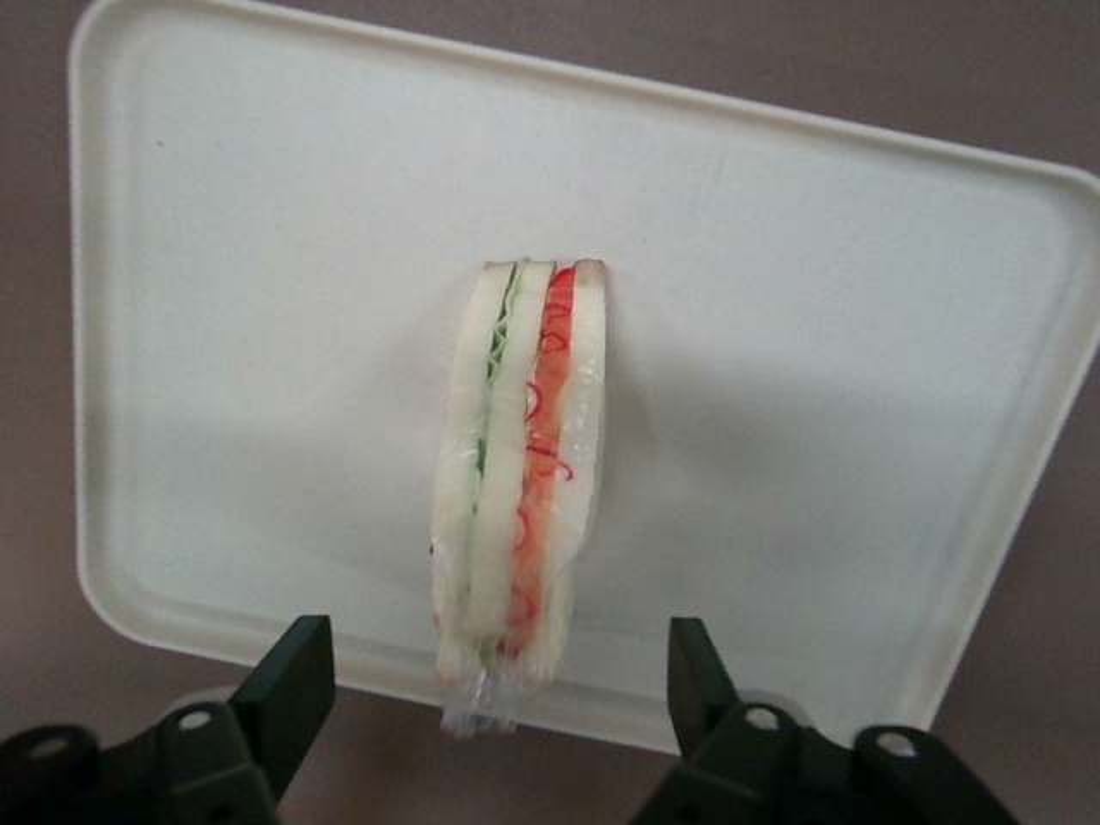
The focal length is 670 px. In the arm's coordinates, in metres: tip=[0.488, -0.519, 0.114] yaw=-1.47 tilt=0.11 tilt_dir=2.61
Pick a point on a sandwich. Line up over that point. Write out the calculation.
Sandwich: at (519, 473)
Going straight down, the gripper lands at: (525, 549)
Gap right in the picture ≈ -0.002 m
Gap up in the picture ≈ 0.023 m
Picture right, in the arm's axes = (cos(yaw), sin(yaw)) = (cos(-1.47), sin(-1.47)) = (0.101, -0.995)
Picture up, in the arm's axes = (-sin(yaw), cos(yaw)) = (0.995, 0.101)
Move = gap right × picture right + gap up × picture up = -0.002 × (0.101, -0.995) + 0.023 × (0.995, 0.101) = (0.023, 0.004) m
New position = tip + move = (0.488, -0.519) + (0.023, 0.004) = (0.511, -0.515) m
Distance to move = √(0.023² + 0.004²) = 0.023 m
Lined up before moving (within 0.02 m)? 0.023 ≥ 0.02, so no
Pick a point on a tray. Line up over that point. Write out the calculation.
Tray: at (825, 310)
Going straight down, the gripper lands at: (525, 549)
Gap right in the picture ≈ 0.108 m
Gap up in the picture ≈ 0.067 m
Picture right, in the arm's axes = (cos(yaw), sin(yaw)) = (cos(-1.47), sin(-1.47)) = (0.101, -0.995)
Picture up, in the arm's axes = (-sin(yaw), cos(yaw)) = (0.995, 0.101)
Move = gap right × picture right + gap up × picture up = 0.108 × (0.101, -0.995) + 0.067 × (0.995, 0.101) = (0.078, -0.101) m
New position = tip + move = (0.488, -0.519) + (0.078, -0.101) = (0.566, -0.620) m
Distance to move = √(0.078² + (-0.101)²) = 0.128 m
Lined up before moving (within 0.02 m)? 0.128 ≥ 0.02, so no
